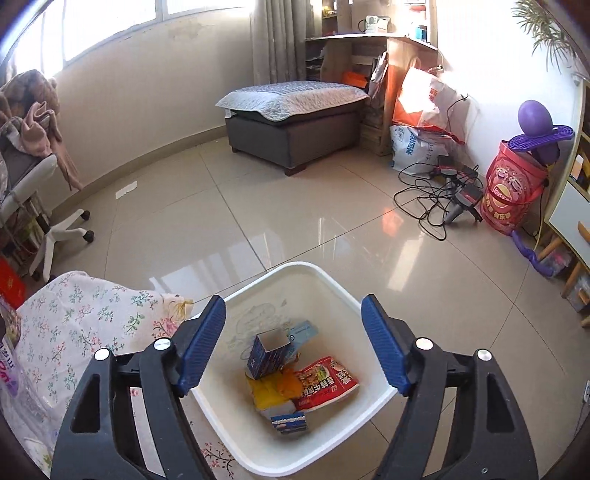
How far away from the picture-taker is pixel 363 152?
1.20 meters

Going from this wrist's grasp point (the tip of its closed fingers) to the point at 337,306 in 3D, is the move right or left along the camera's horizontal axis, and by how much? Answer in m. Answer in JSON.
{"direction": "right", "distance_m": 0.057}

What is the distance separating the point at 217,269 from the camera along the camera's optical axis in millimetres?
668

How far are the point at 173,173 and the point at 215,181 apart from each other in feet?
1.26

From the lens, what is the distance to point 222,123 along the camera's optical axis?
152.6 cm

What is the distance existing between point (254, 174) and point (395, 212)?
66.8 centimetres

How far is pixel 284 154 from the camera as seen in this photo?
95.9 centimetres

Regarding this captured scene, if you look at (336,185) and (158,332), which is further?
(336,185)

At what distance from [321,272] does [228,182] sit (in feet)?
2.86

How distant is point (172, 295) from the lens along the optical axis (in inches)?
14.39

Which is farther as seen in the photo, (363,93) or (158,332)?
(363,93)

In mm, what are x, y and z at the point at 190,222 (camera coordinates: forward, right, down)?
(843, -417, -77)

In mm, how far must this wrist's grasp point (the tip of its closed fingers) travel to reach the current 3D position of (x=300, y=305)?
252

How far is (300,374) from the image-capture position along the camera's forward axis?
1.225ft

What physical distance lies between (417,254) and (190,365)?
2.390 feet

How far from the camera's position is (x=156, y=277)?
0.66m

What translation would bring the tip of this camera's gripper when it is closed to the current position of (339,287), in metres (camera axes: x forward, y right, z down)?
(0.156, 0.056, 0.022)

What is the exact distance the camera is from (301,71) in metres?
1.30

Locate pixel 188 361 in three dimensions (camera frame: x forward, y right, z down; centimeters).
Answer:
(6.6, -3.8, 4.3)

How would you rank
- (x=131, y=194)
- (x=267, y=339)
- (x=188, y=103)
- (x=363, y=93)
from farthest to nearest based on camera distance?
(x=188, y=103), (x=131, y=194), (x=363, y=93), (x=267, y=339)

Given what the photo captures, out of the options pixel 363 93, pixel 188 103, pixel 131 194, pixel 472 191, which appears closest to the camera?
pixel 472 191

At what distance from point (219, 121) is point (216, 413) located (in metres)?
1.79

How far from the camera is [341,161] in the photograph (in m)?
1.12

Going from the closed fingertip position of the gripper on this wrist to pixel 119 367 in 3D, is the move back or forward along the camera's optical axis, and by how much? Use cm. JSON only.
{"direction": "back", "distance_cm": 7.4}

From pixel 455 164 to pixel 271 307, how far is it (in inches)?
42.33

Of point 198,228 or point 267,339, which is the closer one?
point 267,339

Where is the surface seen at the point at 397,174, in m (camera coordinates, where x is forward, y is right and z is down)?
(1.010, 0.506, -0.330)
